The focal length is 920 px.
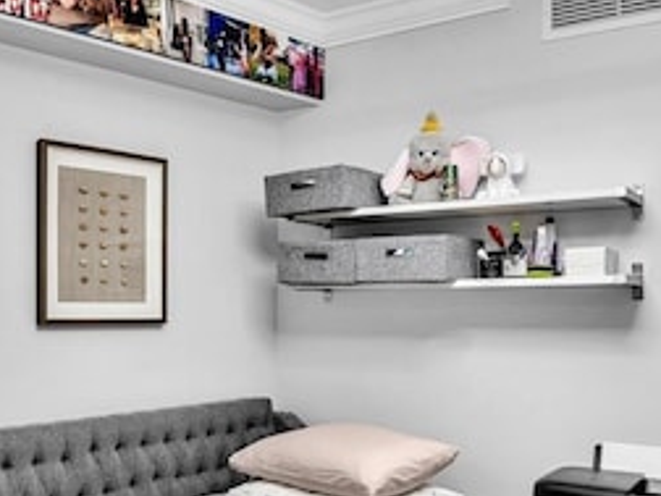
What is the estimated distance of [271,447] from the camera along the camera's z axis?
10.4 feet

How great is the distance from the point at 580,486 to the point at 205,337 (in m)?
1.58

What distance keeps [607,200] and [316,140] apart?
1374mm

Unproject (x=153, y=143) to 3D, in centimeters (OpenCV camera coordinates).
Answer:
(-67, -39, 347)

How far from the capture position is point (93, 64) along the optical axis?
325cm

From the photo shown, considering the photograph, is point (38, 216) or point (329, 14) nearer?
point (38, 216)

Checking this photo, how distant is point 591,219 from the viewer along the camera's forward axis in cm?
326

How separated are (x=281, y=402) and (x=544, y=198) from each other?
1510 millimetres

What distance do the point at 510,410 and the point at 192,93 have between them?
1.73 metres

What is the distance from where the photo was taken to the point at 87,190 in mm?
3169

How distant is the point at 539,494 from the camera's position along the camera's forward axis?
9.29 feet

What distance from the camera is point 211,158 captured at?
12.3 ft

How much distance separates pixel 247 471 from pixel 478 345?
3.23 feet

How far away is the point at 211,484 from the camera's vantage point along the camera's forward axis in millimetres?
3368

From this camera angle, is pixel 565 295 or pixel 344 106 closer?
pixel 565 295

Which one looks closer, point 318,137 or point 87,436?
point 87,436

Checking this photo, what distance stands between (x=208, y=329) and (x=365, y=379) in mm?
674

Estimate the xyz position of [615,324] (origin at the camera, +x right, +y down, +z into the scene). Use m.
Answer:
(0.96, 0.27, 3.17)

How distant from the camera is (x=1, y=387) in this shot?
9.39ft

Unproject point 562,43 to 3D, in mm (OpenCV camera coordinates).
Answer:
(802, -702, 3372)

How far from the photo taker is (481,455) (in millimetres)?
3431
